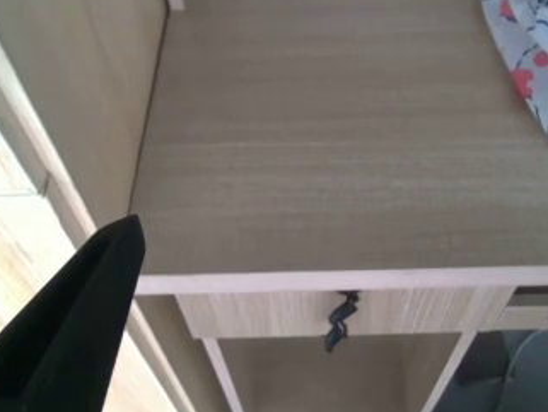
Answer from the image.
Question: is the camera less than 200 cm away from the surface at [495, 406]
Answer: yes

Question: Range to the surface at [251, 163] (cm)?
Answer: About 47.5 cm from the camera.

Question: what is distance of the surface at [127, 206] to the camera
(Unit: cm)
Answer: It's about 44.6 cm away.

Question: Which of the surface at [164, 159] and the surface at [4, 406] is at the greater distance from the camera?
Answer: the surface at [164, 159]

